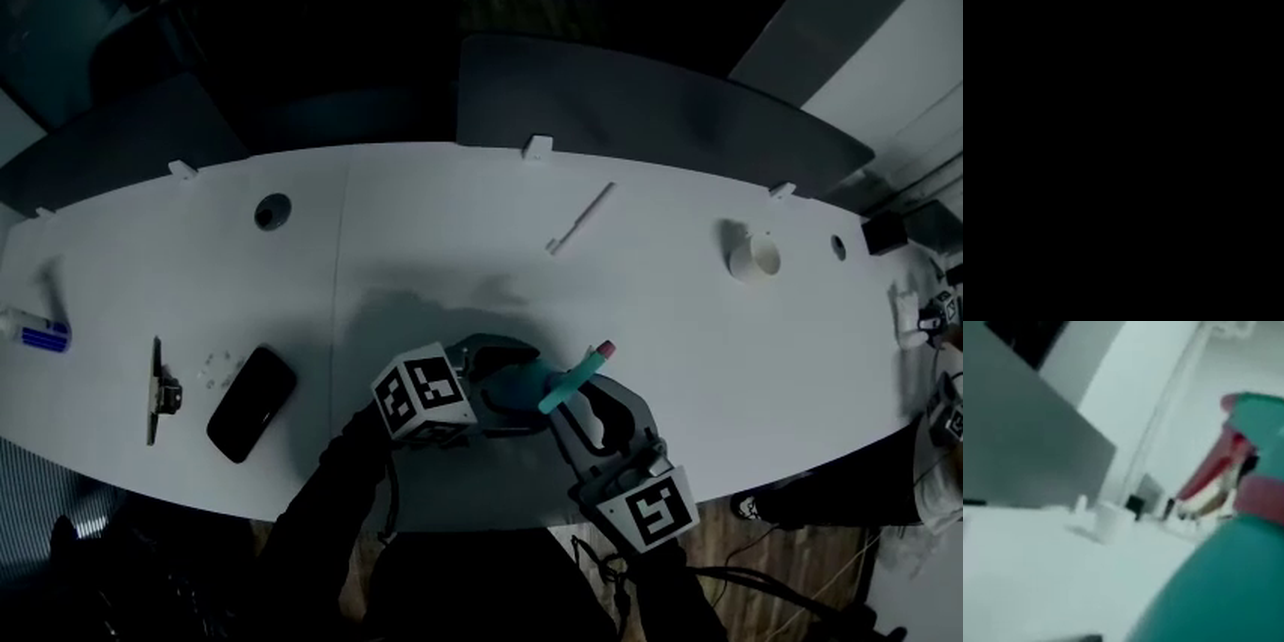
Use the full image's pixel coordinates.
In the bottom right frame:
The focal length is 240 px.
The camera is separated from pixel (1280, 564) by 6.3 cm.
Judging by eye, pixel (1124, 424) is 145.1 cm from the camera.
Measured in 3D, the distance from pixel (1023, 506) to pixel (1116, 470) is 113.9 cm.
Between pixel (1181, 620) and pixel (1116, 470), the lens is nearest to pixel (1181, 620).
Comparing how far pixel (1035, 486) and pixel (1274, 361) are from the camera, the nearer is pixel (1035, 486).
